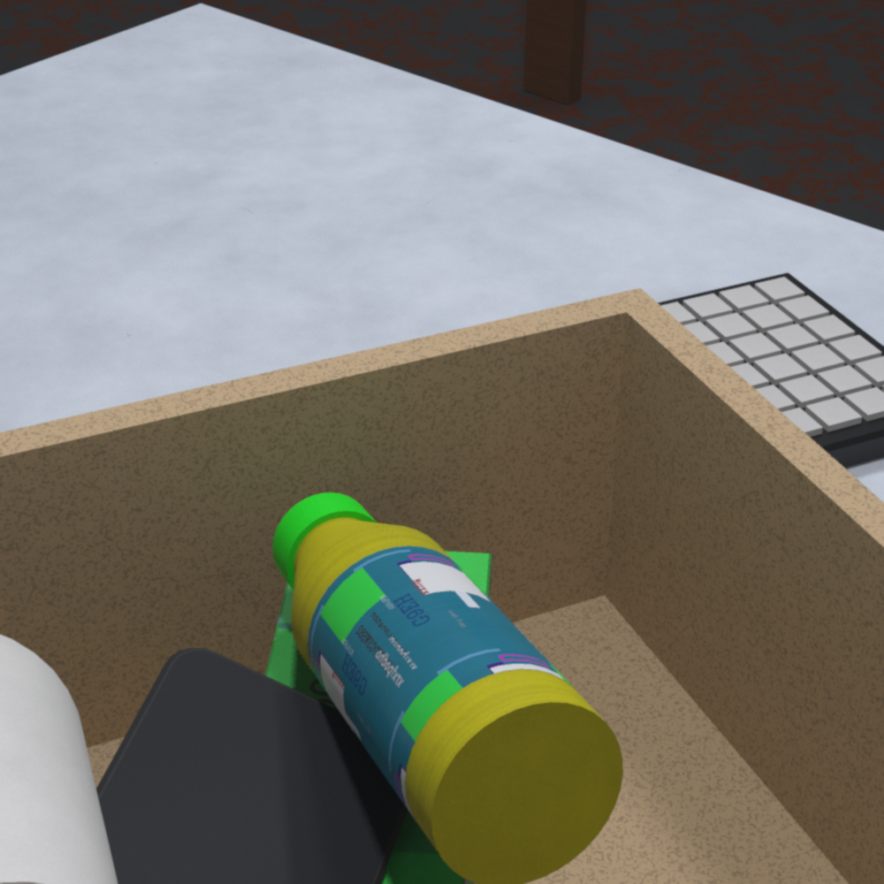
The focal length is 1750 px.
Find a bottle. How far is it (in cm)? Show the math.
Location: (446, 695)
Edges: (364, 746), (506, 615)
Apparent span = √((506 - 364)² + (746 - 615)²) = 193 px
Real span ≈ 4.6 cm
Distance = focal length × real span / apparent span = 1750 × 4.6 / 193 = 41.7 cm
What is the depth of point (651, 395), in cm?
56.1
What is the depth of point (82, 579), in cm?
52.6
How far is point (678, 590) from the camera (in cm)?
57.5
